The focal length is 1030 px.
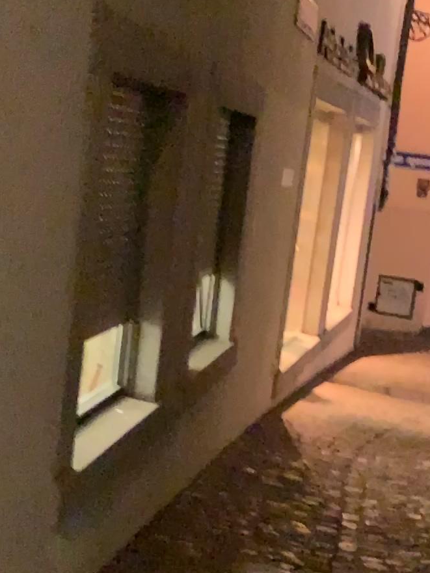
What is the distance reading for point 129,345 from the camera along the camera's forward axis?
3.78 m

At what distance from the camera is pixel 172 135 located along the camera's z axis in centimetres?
389

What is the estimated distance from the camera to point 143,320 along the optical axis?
3.88m

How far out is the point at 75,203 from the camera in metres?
2.86

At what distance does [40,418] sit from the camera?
111 inches

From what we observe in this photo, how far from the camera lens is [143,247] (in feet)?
12.4

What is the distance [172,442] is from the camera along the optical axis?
445 centimetres

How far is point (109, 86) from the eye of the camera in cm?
331
